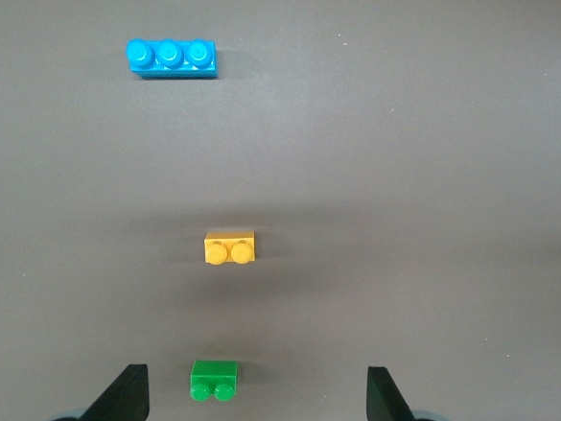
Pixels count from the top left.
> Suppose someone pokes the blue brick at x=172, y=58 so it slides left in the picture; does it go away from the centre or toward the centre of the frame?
Away from the centre
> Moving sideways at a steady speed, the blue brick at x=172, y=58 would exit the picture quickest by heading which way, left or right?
Left
